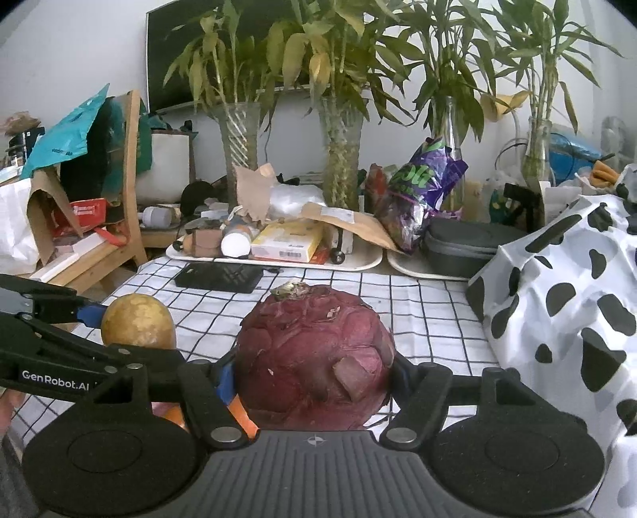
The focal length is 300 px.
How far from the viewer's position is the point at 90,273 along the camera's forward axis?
666mm

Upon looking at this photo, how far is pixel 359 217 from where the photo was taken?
53.0 cm

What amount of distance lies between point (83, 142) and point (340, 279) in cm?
82.9

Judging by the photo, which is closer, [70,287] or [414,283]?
[414,283]

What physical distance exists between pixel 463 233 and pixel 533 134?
354 millimetres

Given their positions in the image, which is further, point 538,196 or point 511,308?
point 538,196

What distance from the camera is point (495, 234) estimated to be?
1.366 ft

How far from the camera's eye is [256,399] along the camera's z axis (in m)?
0.102

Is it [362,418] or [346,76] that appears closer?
[362,418]

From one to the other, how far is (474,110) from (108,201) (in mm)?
1032

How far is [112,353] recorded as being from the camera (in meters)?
0.125

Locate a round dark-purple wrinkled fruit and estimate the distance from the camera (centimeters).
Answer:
(315,359), 9.9 centimeters

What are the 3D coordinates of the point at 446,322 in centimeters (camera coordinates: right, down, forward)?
(17.5, 5.9, 36.7)

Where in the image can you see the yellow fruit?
(137,320)

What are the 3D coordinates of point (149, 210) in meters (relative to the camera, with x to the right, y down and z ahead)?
(-0.578, -0.232, 0.906)

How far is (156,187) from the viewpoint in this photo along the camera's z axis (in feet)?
3.054

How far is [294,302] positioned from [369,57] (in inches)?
21.53

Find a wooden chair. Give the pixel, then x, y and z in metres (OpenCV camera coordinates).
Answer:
(131, 179), at (-0.588, -0.315, 0.786)

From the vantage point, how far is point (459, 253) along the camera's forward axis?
40.8cm

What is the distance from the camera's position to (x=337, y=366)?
97 mm
